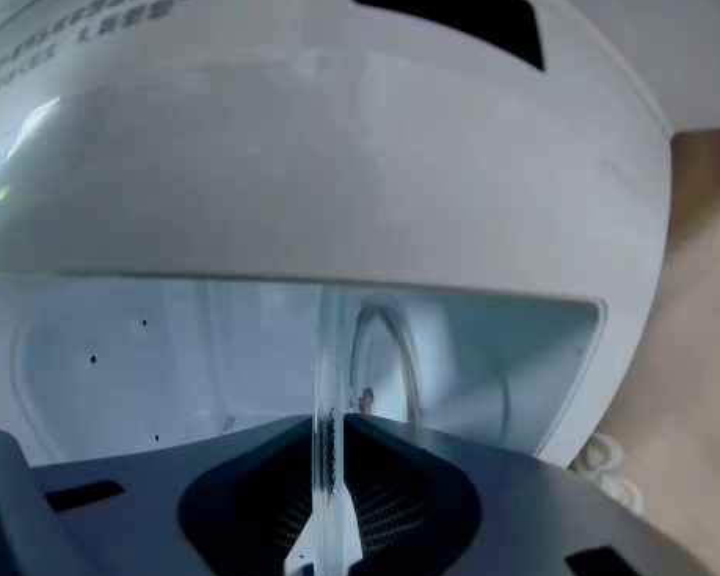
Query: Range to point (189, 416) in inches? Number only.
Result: 7.6
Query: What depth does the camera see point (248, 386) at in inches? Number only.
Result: 11.2
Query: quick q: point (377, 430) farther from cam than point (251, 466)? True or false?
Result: true
